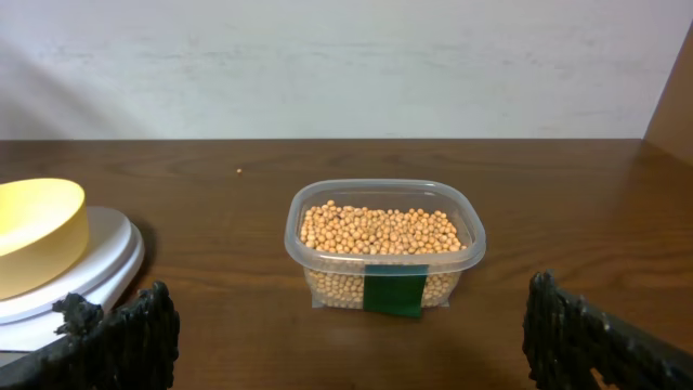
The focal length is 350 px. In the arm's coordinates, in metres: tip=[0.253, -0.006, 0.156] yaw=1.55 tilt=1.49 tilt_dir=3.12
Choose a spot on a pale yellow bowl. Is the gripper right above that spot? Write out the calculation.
Pale yellow bowl: pixel (49, 247)
Going straight down, the gripper lands: below the image
Offset right in the image ≈ -0.221 m
Offset up in the image ≈ 0.138 m
Image right, in the arm's axes = (cos(yaw), sin(yaw)) = (cos(1.55), sin(1.55)) = (0.021, 1.000)
Image up, in the arm's axes = (-sin(yaw), cos(yaw)) = (-1.000, 0.021)
Move = offset right * image right + offset up * image up = -0.221 * (0.021, 1.000) + 0.138 * (-1.000, 0.021) = (-0.143, -0.218) m
New position = tip + move = (0.253, -0.006) + (-0.143, -0.218) = (0.110, -0.224) m
Distance to move = sqrt((-0.143)^2 + (-0.218)^2) = 0.261 m
Lined up (within 0.02 m)? 0.261 >= 0.02, so no
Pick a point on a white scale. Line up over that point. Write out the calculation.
White scale: pixel (102, 272)
Going straight down, the gripper lands: below the image
Offset right in the image ≈ -0.203 m
Offset up in the image ≈ 0.154 m
Image right, in the arm's axes = (cos(yaw), sin(yaw)) = (cos(1.55), sin(1.55)) = (0.021, 1.000)
Image up, in the arm's axes = (-sin(yaw), cos(yaw)) = (-1.000, 0.021)
Move = offset right * image right + offset up * image up = -0.203 * (0.021, 1.000) + 0.154 * (-1.000, 0.021) = (-0.158, -0.200) m
New position = tip + move = (0.253, -0.006) + (-0.158, -0.200) = (0.095, -0.206) m
Distance to move = sqrt((-0.158)^2 + (-0.200)^2) = 0.255 m
Lined up already (within 0.02 m)? 0.255 >= 0.02, so no
